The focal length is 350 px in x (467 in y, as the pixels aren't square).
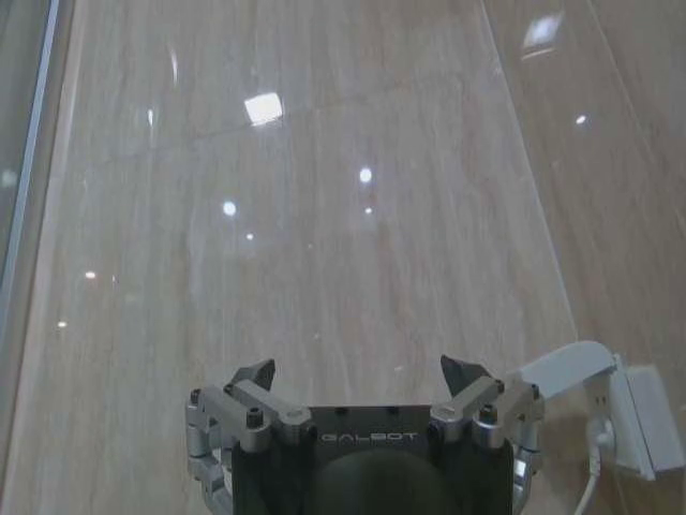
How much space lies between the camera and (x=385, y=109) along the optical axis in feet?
2.525

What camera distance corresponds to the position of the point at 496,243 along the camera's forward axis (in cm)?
64.7

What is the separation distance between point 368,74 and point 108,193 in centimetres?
64.6

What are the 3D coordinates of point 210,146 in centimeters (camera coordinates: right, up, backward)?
(-31.2, 20.4, -80.6)

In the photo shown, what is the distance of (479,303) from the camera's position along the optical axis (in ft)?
2.032

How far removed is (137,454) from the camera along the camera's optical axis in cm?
62.1

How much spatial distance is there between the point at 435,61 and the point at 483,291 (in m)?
0.420

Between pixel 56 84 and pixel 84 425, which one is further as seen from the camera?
pixel 56 84

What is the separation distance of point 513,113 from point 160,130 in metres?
0.817

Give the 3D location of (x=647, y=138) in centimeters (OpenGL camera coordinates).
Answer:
(36.3, 11.0, -40.4)

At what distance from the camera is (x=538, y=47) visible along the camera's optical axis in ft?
1.997

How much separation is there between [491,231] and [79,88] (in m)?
1.066

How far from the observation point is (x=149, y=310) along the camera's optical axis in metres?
0.710

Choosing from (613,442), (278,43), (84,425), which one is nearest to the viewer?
(613,442)

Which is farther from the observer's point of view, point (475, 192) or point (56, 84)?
point (56, 84)

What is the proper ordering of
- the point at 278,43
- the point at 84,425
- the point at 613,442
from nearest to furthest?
1. the point at 613,442
2. the point at 84,425
3. the point at 278,43

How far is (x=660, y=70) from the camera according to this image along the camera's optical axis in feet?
1.234

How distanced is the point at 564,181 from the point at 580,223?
6.5cm

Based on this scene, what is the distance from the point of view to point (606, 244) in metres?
0.498

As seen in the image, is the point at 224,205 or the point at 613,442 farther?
the point at 224,205

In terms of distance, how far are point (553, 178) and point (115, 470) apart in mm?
884

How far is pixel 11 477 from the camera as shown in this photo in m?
0.639

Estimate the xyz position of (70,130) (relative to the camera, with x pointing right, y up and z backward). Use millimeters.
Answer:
(-706, 255, -882)
